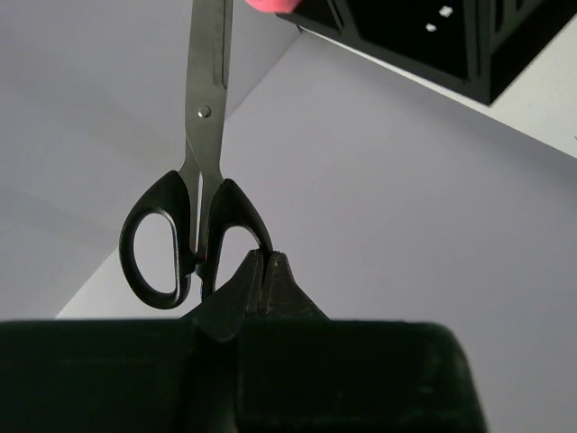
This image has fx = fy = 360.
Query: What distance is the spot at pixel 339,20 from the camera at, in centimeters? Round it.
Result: Roughly 21 centimeters from the viewpoint.
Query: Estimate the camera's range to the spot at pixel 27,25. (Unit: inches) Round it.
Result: Somewhere near 17 inches.
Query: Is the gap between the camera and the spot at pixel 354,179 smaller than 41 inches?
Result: Yes
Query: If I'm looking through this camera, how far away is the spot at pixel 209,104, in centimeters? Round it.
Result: About 13 centimeters.
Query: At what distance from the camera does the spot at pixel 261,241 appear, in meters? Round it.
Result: 0.15 meters, roughly.
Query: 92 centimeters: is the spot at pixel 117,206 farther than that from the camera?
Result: No
